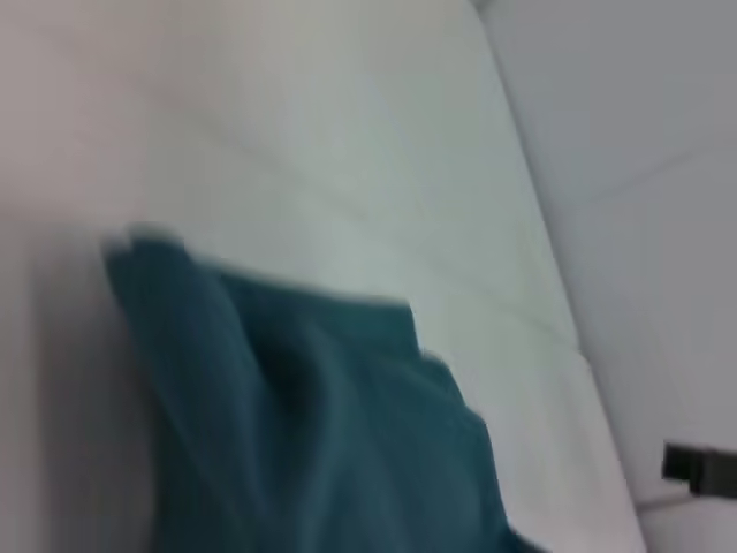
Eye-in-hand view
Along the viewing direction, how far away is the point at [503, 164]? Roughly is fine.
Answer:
851 mm
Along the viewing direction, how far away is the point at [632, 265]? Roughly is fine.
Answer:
830 mm
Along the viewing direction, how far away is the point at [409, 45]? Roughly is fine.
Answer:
723 mm
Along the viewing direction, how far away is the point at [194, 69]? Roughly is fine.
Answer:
382 mm
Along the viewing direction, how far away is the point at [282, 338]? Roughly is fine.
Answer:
289 mm
